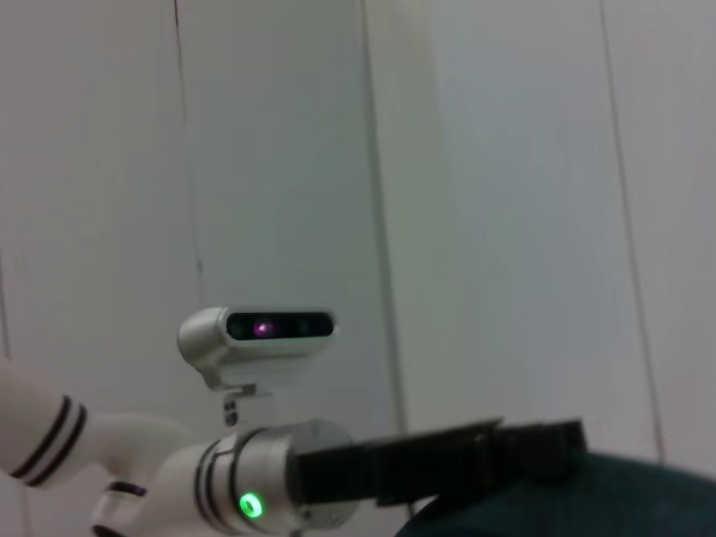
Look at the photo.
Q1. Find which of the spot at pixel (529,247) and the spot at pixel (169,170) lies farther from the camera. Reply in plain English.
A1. I'd go with the spot at pixel (169,170).

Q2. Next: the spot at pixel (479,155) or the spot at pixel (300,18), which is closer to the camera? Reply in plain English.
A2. The spot at pixel (479,155) is closest.

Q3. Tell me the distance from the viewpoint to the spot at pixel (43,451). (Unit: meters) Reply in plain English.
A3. It's 0.46 m away.

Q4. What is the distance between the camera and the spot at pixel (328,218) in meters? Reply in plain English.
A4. It's about 1.51 m away.

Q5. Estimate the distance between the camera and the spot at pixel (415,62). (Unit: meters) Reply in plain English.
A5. That's 1.26 m.

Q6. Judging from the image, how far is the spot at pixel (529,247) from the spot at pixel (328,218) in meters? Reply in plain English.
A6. Roughly 0.70 m in a straight line.

